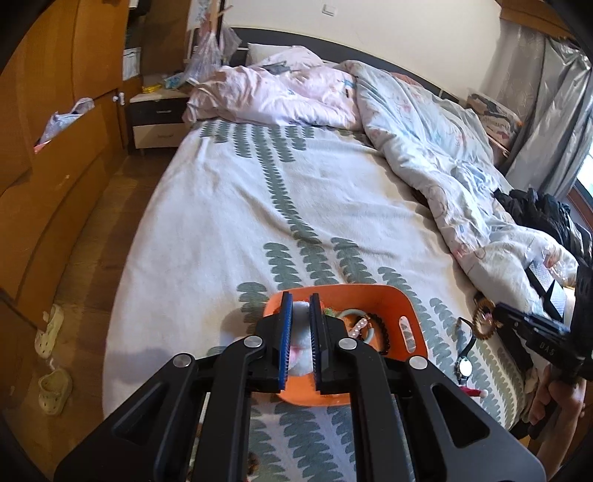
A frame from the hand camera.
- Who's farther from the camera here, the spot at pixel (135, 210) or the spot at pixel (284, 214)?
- The spot at pixel (135, 210).
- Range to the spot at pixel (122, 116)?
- 970 millimeters.
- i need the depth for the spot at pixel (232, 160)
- 555 millimeters.
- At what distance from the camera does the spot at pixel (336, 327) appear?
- 91 millimeters.
